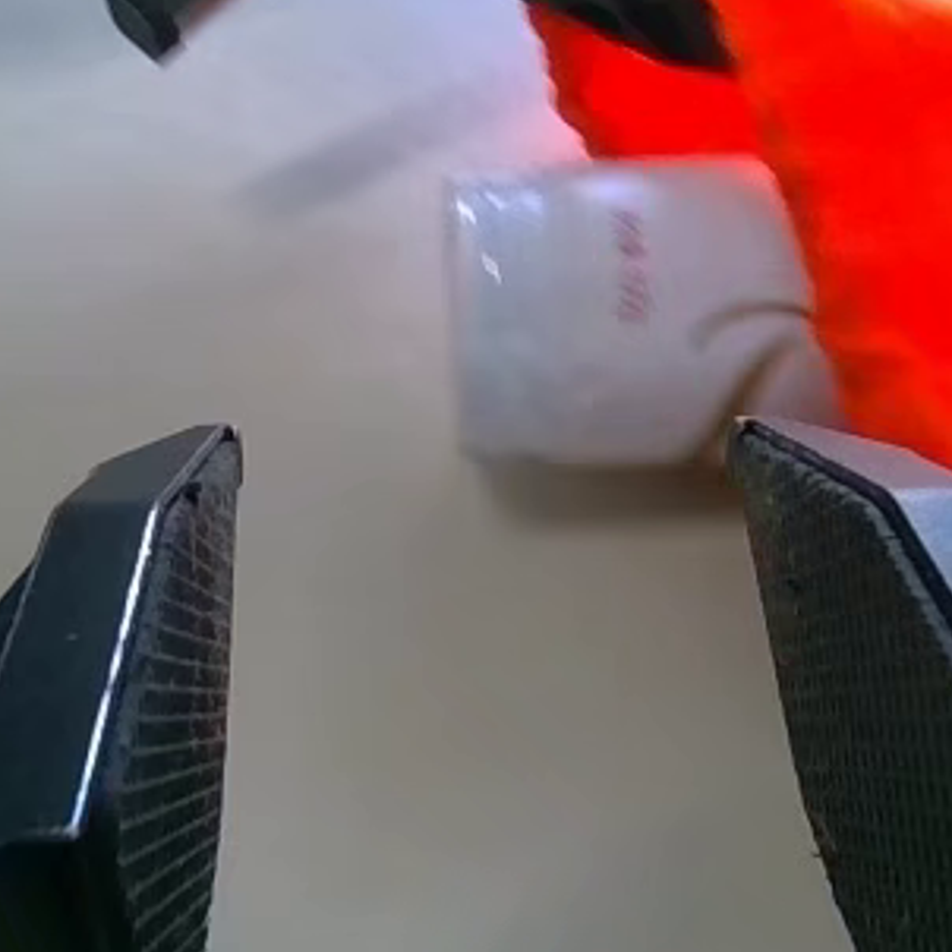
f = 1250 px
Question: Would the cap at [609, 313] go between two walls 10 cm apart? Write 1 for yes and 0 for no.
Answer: 1

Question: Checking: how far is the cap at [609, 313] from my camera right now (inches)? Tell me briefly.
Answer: Measured from the camera, the cap at [609, 313] is 7 in away.

